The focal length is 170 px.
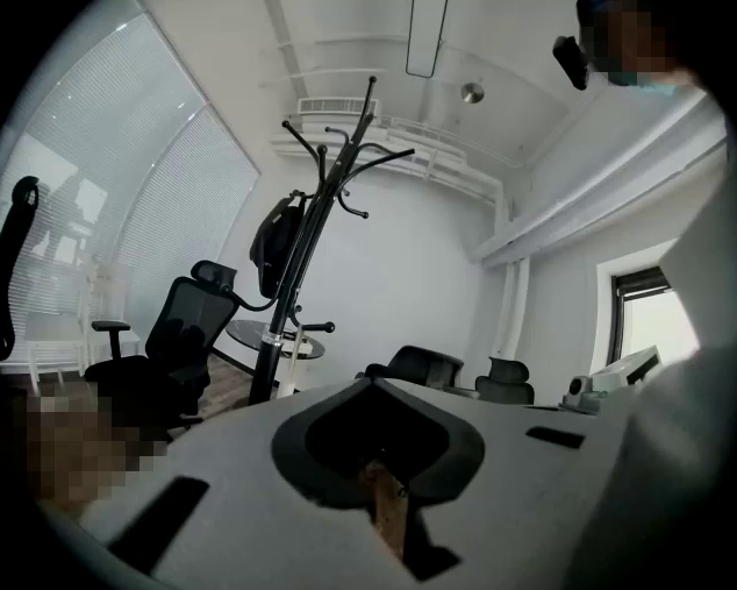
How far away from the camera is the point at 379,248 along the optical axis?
1.88 meters

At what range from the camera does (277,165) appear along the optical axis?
1.96 meters

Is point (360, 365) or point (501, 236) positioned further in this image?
point (360, 365)

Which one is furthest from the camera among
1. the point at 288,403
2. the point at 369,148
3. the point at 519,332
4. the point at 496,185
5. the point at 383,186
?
the point at 383,186

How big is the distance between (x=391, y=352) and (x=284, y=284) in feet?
4.98

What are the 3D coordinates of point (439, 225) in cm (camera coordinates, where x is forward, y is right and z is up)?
(187.1, 82.9, 81.0)

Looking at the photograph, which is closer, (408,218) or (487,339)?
(487,339)

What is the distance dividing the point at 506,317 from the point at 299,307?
1719 millimetres

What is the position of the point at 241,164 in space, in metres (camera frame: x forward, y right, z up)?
(1.412, -1.407, 1.433)

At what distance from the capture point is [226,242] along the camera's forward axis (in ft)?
5.45

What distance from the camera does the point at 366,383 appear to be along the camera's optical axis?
0.10m

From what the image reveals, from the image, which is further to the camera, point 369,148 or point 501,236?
point 369,148

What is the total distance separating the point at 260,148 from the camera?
1551 millimetres

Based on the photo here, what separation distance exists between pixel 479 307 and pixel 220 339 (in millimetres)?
3127

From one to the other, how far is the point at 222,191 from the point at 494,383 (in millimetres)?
2852

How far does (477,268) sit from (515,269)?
439 millimetres

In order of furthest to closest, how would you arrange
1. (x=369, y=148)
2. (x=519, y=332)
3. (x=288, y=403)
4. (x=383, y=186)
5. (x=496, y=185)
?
(x=383, y=186) > (x=369, y=148) > (x=496, y=185) > (x=519, y=332) > (x=288, y=403)

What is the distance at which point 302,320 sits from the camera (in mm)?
1807

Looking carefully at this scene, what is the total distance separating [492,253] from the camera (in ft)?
5.09

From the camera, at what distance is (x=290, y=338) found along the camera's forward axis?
3.484 feet

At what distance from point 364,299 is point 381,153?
1670 millimetres

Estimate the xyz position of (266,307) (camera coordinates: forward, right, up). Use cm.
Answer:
(36.0, -22.6, -2.9)

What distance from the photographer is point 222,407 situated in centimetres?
105.8
